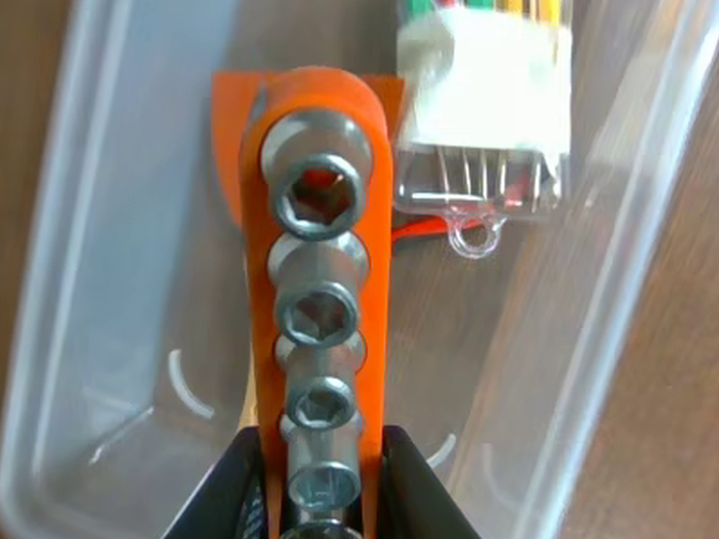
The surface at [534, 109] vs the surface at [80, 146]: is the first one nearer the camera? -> no
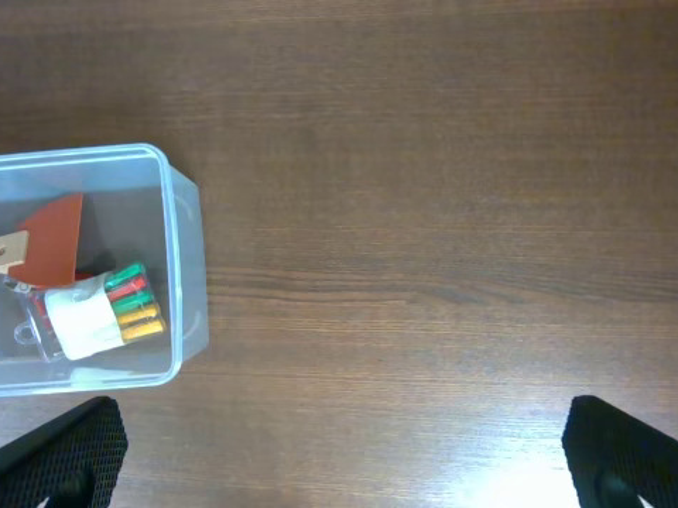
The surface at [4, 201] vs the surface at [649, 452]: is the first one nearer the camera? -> no
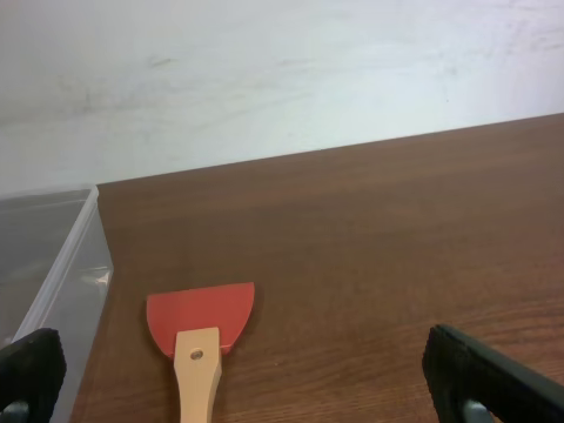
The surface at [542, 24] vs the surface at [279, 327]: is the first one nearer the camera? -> no
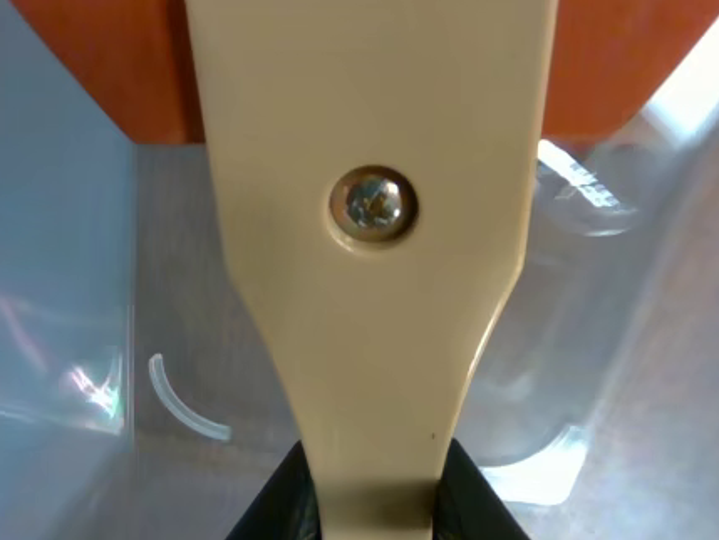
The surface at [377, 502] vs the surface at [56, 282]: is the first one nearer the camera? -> yes
